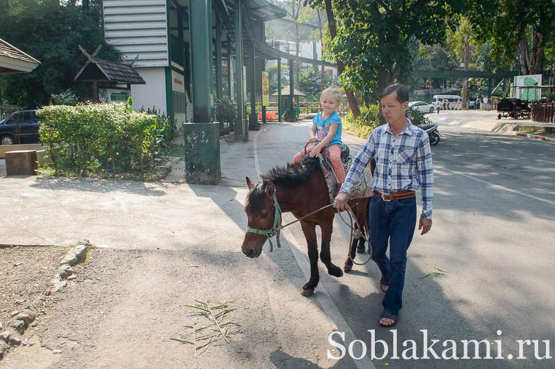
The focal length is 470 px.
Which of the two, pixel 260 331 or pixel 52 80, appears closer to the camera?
pixel 260 331

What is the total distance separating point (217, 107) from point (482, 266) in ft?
67.9

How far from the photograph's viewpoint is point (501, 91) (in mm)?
68750

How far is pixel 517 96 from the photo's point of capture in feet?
108

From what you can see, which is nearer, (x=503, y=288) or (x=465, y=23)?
(x=503, y=288)

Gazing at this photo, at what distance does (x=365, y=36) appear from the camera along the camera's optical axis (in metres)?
19.2

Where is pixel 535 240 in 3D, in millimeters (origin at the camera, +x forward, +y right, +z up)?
(6375, 3500, -754)

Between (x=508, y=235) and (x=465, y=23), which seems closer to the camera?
(x=508, y=235)

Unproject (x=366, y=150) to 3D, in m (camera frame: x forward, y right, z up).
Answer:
(4.26, 0.81, 0.31)

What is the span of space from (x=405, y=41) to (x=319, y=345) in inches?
745

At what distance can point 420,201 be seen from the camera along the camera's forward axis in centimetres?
902

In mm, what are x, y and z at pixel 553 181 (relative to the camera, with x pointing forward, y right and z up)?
(10648, 6260, 59)

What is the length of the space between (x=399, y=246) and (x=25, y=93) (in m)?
20.4

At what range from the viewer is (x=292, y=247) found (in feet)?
20.8

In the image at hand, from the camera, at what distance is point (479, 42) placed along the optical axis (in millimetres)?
25688

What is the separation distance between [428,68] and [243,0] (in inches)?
2157

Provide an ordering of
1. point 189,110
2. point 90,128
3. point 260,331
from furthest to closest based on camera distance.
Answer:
point 189,110 > point 90,128 > point 260,331

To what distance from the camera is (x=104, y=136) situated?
10.1 meters

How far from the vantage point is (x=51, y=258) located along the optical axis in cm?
543

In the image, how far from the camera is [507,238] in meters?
6.47

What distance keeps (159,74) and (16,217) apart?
14072 millimetres

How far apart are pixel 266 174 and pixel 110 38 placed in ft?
58.8

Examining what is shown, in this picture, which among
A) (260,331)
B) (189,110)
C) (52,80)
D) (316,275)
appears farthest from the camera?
(189,110)
